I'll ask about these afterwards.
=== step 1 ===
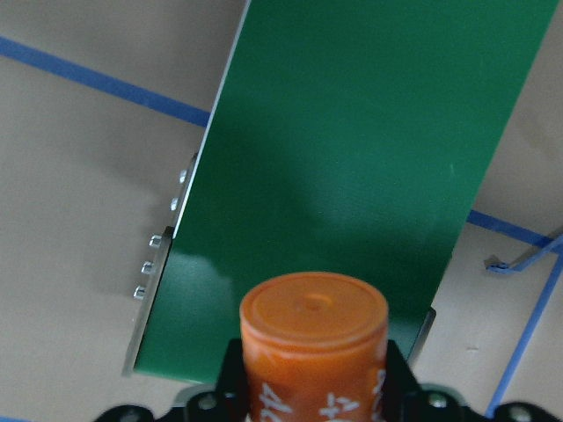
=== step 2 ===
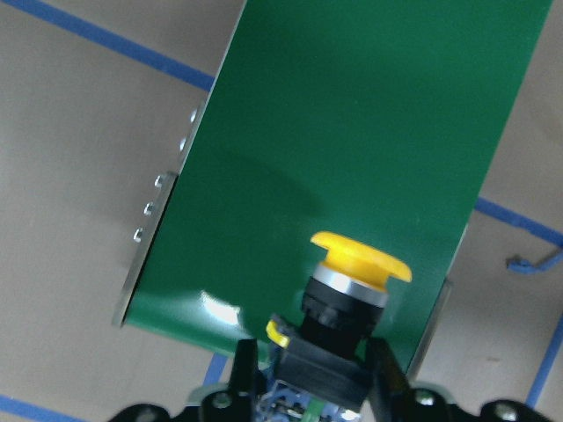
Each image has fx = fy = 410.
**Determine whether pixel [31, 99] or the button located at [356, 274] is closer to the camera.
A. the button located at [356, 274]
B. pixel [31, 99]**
A. the button located at [356, 274]

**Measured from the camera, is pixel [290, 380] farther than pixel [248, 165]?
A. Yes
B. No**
B. No

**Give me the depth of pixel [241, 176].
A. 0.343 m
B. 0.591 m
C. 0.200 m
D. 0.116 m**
C. 0.200 m

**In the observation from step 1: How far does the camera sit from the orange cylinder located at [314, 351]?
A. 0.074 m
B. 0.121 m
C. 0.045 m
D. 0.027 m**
B. 0.121 m

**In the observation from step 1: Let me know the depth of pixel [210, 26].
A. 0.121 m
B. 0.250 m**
B. 0.250 m

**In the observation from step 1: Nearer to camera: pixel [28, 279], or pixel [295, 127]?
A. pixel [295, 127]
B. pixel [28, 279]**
A. pixel [295, 127]

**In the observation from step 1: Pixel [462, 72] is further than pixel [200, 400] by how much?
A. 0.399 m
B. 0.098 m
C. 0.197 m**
B. 0.098 m

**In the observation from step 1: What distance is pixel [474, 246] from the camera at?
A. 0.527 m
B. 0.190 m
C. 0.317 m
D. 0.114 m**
C. 0.317 m

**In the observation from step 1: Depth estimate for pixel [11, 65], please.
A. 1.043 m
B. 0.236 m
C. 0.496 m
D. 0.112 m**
B. 0.236 m

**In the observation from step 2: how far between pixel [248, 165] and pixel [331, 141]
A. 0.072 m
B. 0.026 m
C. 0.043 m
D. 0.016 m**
C. 0.043 m

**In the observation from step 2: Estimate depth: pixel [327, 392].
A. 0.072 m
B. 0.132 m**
B. 0.132 m

